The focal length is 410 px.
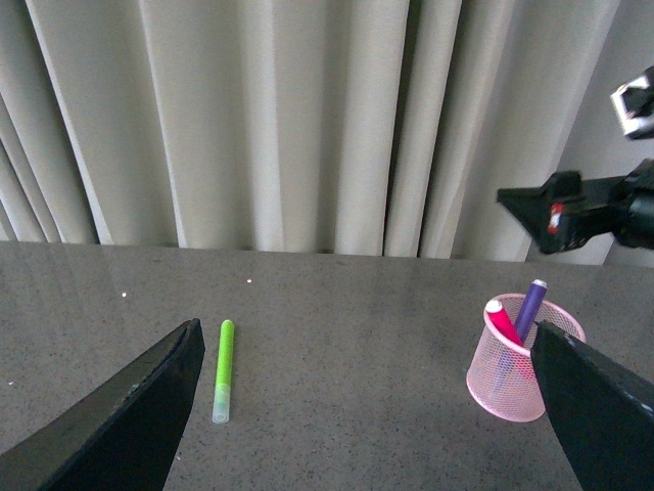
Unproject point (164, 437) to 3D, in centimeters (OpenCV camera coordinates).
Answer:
(-3.3, 3.7, 8.1)

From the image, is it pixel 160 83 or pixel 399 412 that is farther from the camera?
pixel 160 83

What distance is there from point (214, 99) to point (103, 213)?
0.243m

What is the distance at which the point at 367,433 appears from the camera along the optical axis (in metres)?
0.389

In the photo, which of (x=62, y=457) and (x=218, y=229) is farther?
(x=218, y=229)

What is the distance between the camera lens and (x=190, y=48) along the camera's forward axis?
50.4 centimetres

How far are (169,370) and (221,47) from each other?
1.760ft

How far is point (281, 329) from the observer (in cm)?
50.6

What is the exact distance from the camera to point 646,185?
11.09 inches

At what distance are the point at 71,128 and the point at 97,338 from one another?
277mm

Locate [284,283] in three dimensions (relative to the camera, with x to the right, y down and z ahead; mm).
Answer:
(-61, 47, 590)

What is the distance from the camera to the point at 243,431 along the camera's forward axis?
384 millimetres

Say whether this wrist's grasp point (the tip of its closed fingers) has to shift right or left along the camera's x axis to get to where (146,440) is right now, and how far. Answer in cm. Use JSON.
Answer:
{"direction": "left", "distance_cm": 4.2}

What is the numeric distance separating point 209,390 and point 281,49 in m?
0.399

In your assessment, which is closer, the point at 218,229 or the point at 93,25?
the point at 93,25

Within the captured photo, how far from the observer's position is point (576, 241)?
0.966 ft

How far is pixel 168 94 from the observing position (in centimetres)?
51.7

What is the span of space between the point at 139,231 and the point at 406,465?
532 mm

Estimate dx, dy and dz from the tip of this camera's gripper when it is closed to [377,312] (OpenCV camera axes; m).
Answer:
(0.059, 0.060, 0.445)

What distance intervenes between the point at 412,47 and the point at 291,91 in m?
0.163

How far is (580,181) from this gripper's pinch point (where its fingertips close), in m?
0.274

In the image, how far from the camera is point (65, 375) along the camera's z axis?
428mm

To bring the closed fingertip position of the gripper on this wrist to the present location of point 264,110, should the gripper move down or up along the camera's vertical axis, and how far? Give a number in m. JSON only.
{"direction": "up", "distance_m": 0.209}

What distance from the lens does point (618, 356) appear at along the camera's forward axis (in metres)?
0.499

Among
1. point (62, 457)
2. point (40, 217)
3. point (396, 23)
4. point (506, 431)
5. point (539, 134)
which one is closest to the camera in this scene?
point (62, 457)

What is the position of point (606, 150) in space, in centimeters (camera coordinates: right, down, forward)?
(40.6, -14.6, 58.7)

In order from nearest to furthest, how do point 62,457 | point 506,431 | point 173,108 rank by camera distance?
point 62,457
point 506,431
point 173,108
